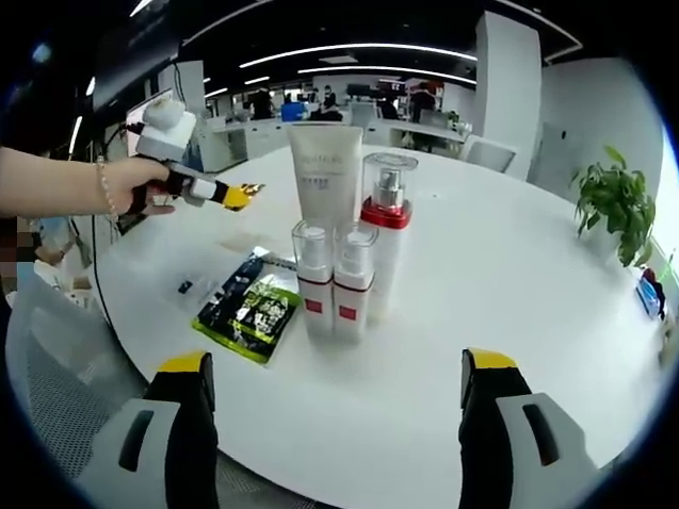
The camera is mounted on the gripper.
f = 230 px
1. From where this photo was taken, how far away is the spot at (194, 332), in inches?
8.5
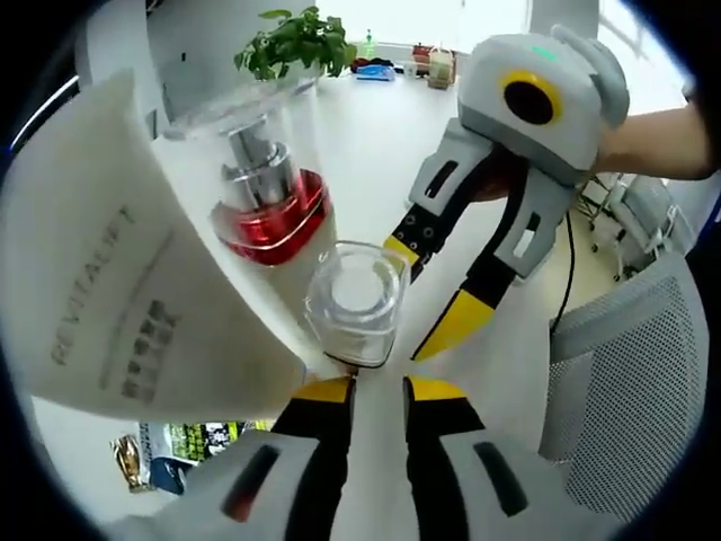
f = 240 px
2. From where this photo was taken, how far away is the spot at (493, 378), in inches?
6.2
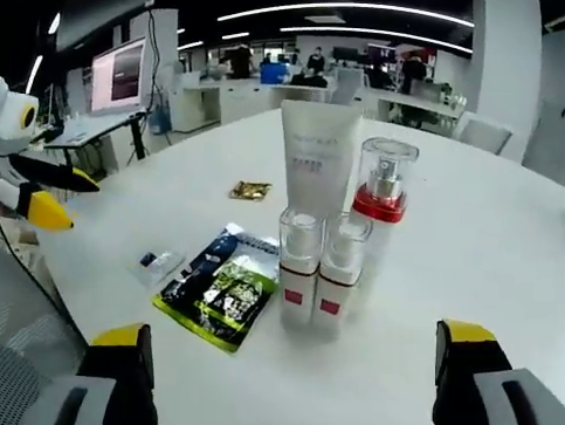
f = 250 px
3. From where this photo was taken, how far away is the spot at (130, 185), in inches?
19.3
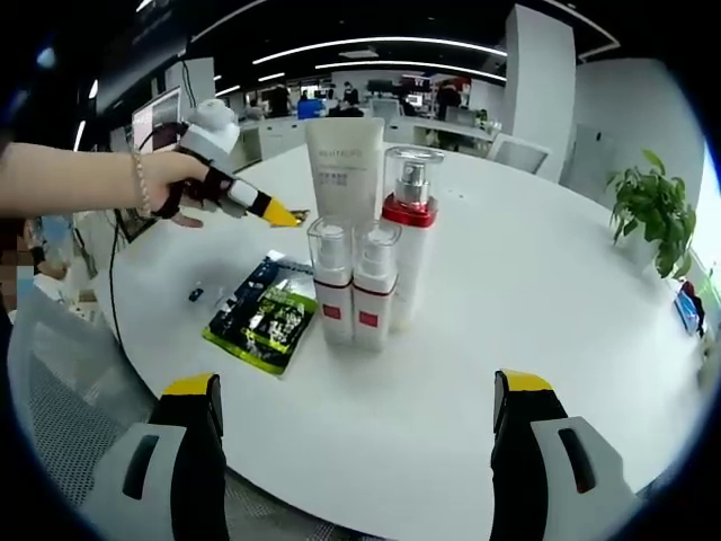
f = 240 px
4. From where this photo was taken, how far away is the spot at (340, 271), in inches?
6.4
